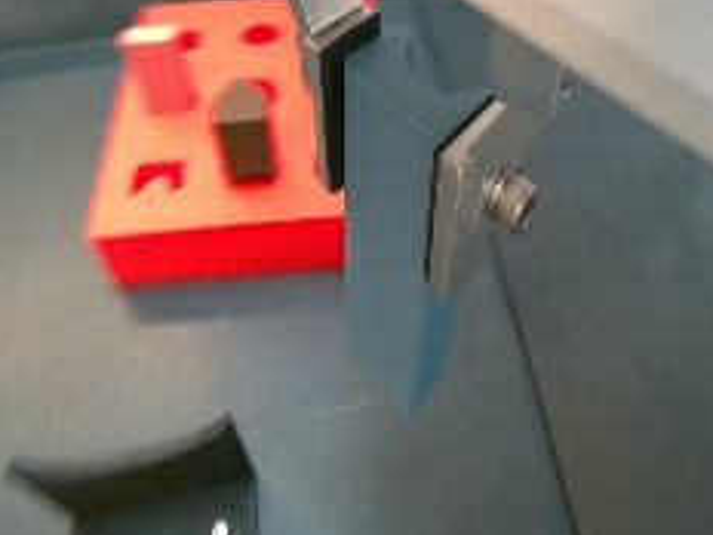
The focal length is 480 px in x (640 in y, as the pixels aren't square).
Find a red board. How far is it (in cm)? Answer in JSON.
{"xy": [164, 207], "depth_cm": 36.9}
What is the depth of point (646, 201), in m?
0.32
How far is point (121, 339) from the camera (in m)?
0.38
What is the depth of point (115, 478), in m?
0.28
